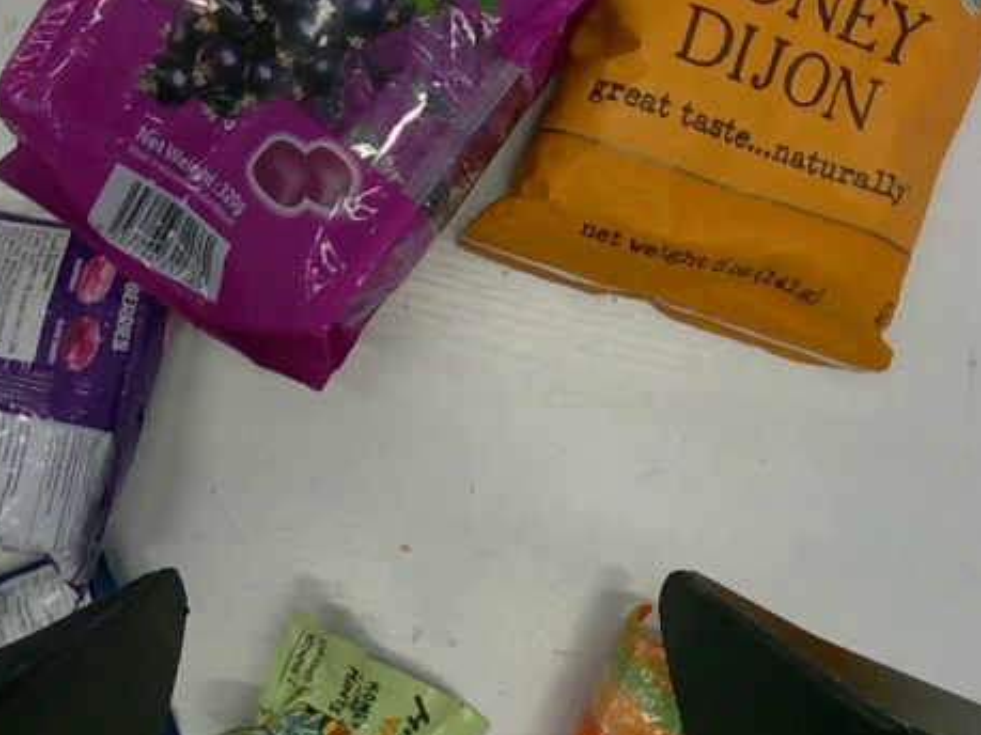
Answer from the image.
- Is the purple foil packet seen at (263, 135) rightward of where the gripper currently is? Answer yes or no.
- no
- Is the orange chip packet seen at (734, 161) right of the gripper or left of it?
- right
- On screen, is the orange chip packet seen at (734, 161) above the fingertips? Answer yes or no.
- yes
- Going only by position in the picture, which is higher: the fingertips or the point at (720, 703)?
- the fingertips
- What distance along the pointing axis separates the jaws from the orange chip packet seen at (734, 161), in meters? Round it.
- about 0.18 m
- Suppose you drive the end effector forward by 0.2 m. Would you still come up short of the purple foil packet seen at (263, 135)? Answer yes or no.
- no
